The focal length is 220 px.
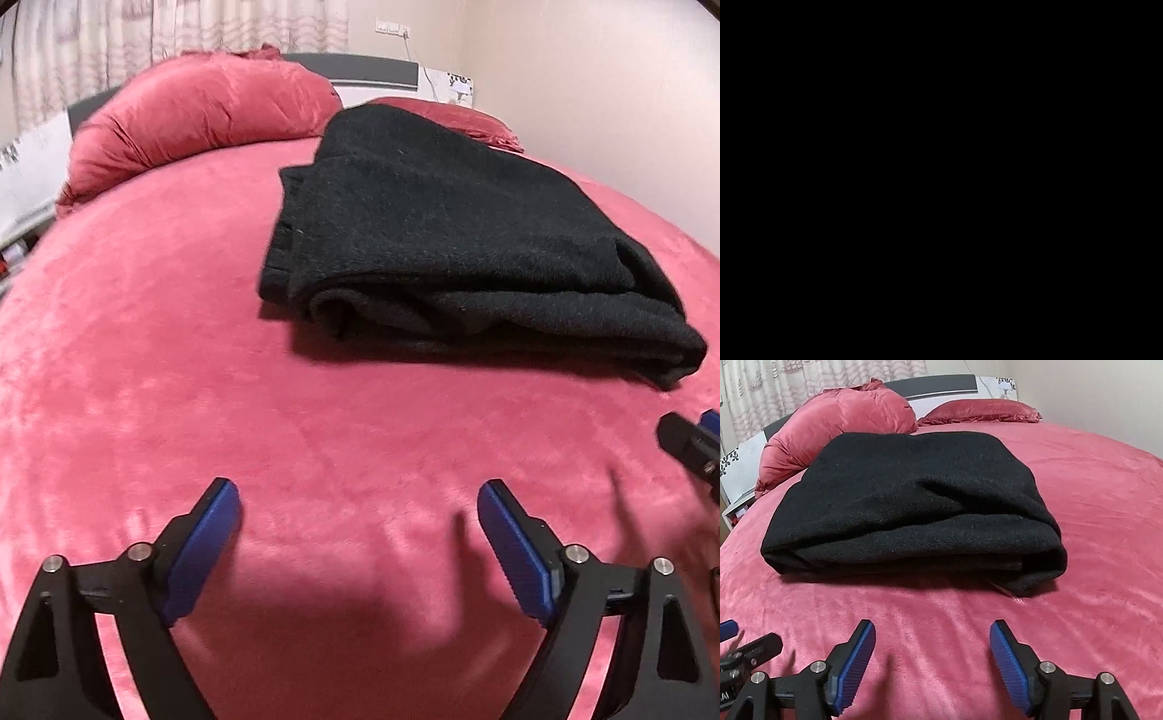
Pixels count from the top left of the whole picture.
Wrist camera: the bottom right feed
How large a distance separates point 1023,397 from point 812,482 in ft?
7.96

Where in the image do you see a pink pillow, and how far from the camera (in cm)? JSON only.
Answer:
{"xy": [980, 410], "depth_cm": 109.2}

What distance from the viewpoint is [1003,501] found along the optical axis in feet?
0.50

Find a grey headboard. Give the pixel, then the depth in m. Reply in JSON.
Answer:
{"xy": [937, 385], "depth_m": 1.559}

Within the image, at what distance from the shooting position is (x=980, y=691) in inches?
4.14

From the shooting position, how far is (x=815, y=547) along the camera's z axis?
17.3 cm

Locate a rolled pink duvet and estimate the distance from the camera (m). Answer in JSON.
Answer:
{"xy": [844, 420], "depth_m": 0.837}

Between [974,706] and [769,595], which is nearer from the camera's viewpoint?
[974,706]

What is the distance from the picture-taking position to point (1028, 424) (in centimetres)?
92.2

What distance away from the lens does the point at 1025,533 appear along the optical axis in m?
0.14

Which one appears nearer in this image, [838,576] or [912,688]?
[912,688]

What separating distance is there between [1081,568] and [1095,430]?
1903 mm

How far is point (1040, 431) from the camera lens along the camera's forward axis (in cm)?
73.8

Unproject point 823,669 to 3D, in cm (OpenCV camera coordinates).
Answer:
(-4.5, 4.9, 6.4)

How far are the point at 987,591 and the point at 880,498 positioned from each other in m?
0.11

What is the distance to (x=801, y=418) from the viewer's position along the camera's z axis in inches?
30.72

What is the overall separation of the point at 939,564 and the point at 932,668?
0.252 ft

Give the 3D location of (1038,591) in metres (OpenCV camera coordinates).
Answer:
(0.078, 0.040, 0.160)

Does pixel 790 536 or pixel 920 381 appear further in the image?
pixel 920 381

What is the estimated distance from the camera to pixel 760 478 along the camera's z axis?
2.345 feet
